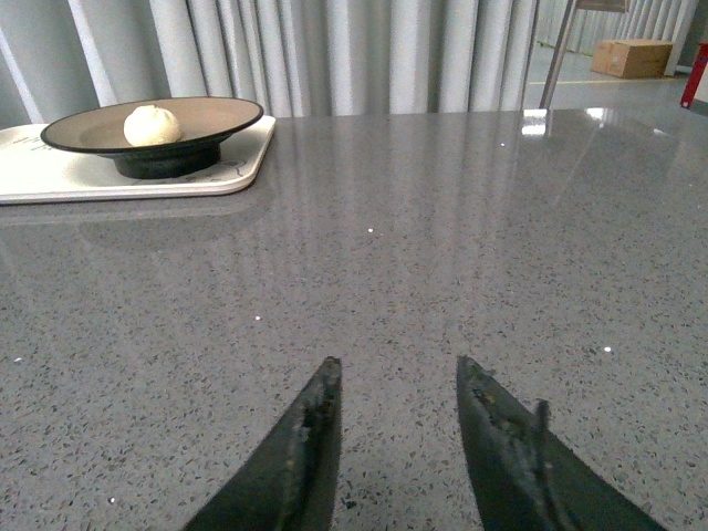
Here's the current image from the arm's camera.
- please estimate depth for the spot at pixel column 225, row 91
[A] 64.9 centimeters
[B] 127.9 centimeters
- A
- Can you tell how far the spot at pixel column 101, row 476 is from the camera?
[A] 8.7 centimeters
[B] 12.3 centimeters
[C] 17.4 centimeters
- C
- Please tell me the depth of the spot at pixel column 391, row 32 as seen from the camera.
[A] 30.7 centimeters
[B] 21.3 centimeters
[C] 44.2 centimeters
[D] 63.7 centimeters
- D
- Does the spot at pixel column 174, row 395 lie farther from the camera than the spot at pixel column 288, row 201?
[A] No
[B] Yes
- A
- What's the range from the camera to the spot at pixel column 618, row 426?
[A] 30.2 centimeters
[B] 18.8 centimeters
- B
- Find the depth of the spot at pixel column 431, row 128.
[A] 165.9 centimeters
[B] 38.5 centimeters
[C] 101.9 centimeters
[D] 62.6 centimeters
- D
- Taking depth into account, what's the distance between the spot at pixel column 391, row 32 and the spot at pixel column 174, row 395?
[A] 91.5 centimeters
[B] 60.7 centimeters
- B
